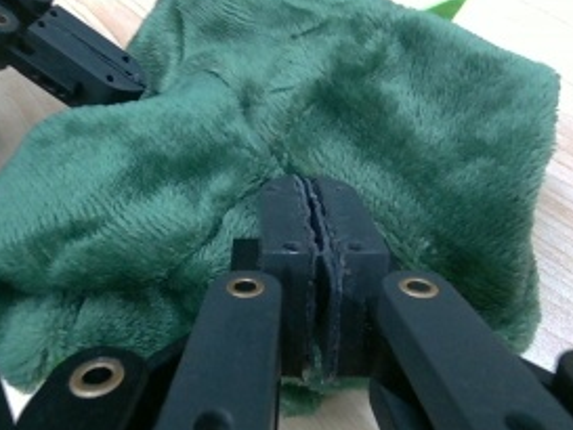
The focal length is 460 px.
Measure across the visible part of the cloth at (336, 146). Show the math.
Actual size ≈ 13.9 cm
Edge pixels: (0, 173), (554, 130)
Apparent size = √((554 − 0)² + (173 − 130)²) = 556 px
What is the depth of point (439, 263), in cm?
10.2
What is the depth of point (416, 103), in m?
0.13
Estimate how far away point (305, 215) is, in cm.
9.2
